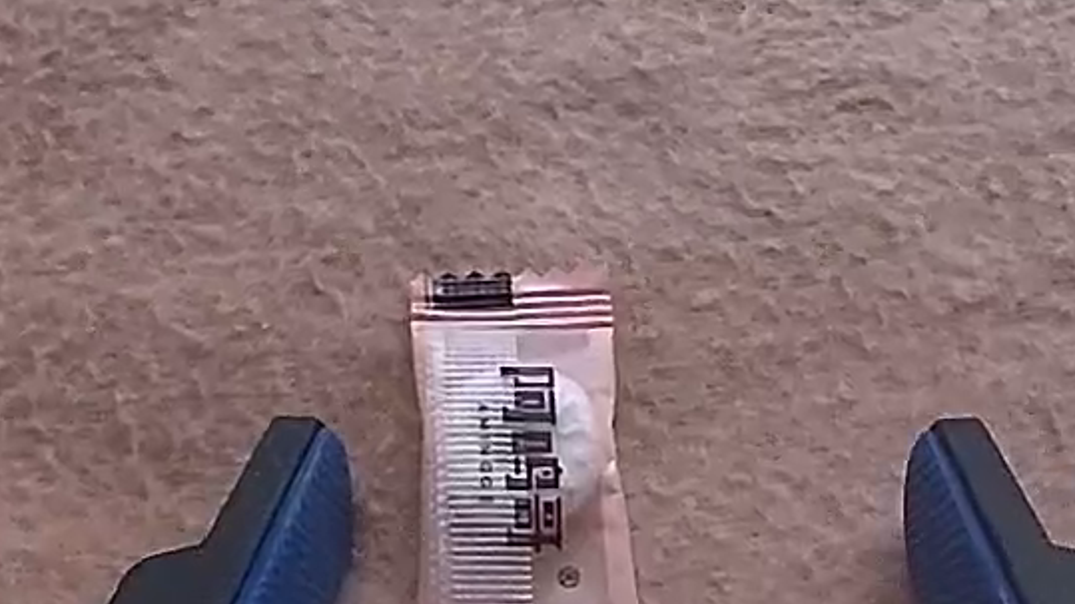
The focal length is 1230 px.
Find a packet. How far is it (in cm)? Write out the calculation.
Pixel: (525, 515)
Opposite edges: (423, 493), (621, 489)
Apparent size = √((621 - 423)² + (493 - 489)²) = 198 px
Real size ≈ 2.1 cm
Depth = focal length · real size / apparent size = 1230 · 2.1 / 198 = 13.0 cm
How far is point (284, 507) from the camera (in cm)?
10.1
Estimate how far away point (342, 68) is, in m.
0.154
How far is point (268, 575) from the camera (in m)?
0.092
